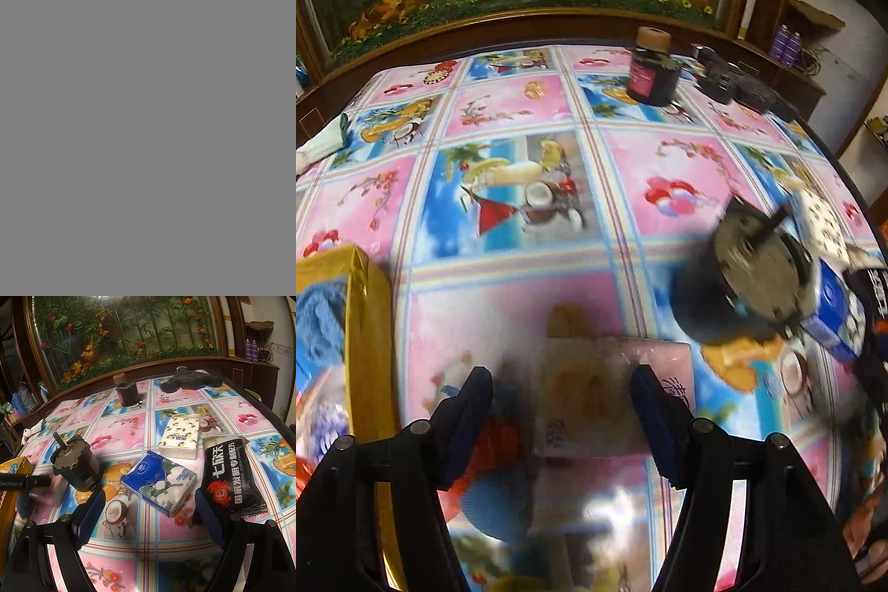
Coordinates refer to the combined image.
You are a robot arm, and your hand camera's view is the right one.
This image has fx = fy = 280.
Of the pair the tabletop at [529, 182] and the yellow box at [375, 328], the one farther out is the tabletop.
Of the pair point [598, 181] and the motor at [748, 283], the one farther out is point [598, 181].
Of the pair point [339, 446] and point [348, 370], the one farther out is point [348, 370].
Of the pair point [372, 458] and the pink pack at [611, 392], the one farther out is the pink pack at [611, 392].
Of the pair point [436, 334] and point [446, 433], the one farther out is point [436, 334].
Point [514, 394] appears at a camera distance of 135 millimetres.
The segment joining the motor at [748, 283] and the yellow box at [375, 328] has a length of 188 millimetres.
